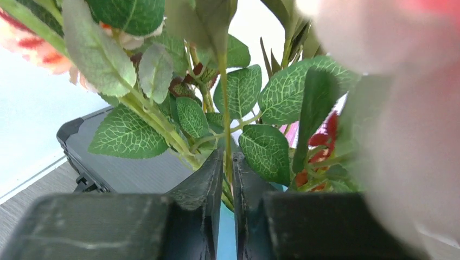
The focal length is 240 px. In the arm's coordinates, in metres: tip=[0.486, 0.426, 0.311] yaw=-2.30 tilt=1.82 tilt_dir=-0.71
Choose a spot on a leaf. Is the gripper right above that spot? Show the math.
Leaf: at (127, 139)
Going straight down, the gripper lands at: (226, 157)
Offset right in the picture ≈ -0.049 m
Offset up in the picture ≈ -0.020 m (measured in the arm's xy plane; from this camera angle, the point appears above the landing spot)
Picture right, in the arm's axes = (cos(yaw), sin(yaw)) = (cos(-2.30), sin(-2.30)) = (-0.666, -0.746)
Picture up, in the arm's axes = (-sin(yaw), cos(yaw)) = (0.746, -0.666)
Move = offset right × picture right + offset up × picture up = -0.049 × (-0.666, -0.746) + (-0.020) × (0.746, -0.666) = (0.018, 0.050) m
Target = tip + move = (0.486, 0.426) + (0.018, 0.050) = (0.504, 0.476) m
Distance to move = √(0.018² + 0.050²) = 0.053 m
Lined up (within 0.02 m)? 0.053 ≥ 0.02, so no
